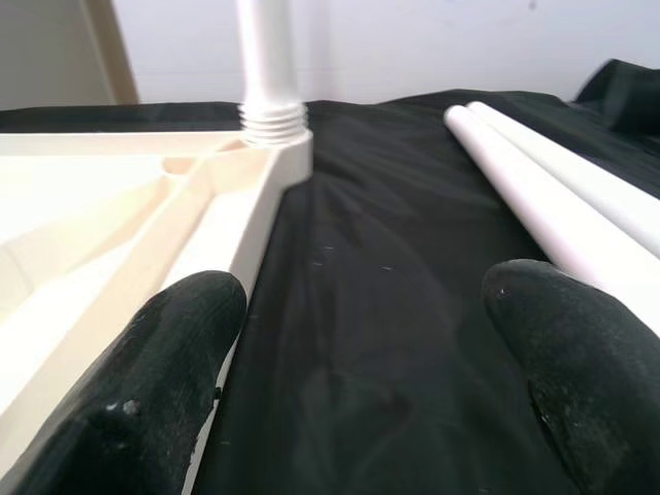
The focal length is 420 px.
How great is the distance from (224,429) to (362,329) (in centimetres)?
7.5

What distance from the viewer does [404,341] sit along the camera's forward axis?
0.611 ft

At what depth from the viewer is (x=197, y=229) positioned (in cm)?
26.8

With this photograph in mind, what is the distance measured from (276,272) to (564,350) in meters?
0.183

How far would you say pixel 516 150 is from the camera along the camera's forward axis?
0.302 metres

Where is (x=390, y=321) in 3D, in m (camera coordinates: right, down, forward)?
(0.029, 0.039, 0.200)

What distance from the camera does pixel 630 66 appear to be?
41.7 cm

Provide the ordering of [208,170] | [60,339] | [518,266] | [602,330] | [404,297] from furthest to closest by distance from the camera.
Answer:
[208,170] → [404,297] → [60,339] → [518,266] → [602,330]

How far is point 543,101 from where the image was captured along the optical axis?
502mm

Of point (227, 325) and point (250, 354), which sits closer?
point (227, 325)

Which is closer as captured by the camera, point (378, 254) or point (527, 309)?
point (527, 309)

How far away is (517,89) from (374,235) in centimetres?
41.6

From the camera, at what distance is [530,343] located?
7.9 cm

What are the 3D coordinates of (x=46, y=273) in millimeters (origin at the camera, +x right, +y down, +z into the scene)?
(-152, 19, 226)

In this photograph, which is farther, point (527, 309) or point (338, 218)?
point (338, 218)

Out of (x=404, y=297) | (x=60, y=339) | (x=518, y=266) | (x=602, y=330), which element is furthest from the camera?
(x=404, y=297)

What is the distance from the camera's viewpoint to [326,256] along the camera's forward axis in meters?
0.255

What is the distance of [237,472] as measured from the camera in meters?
0.135

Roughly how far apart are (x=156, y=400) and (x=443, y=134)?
42.2cm

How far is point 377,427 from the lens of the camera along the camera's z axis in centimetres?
14.8

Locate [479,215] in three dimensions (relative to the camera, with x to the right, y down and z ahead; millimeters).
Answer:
(104, -16, 291)

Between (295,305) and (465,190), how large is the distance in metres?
0.181

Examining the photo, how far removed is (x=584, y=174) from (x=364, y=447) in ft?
0.742
